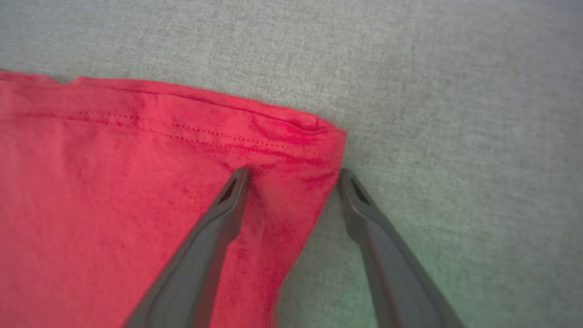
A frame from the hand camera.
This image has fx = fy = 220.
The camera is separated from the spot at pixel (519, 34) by 0.09 meters.
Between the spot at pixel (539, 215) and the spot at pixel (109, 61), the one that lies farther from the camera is the spot at pixel (109, 61).
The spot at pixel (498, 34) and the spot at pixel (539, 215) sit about 0.08 meters from each other.
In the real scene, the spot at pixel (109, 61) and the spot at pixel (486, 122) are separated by 0.20 meters, point to point.
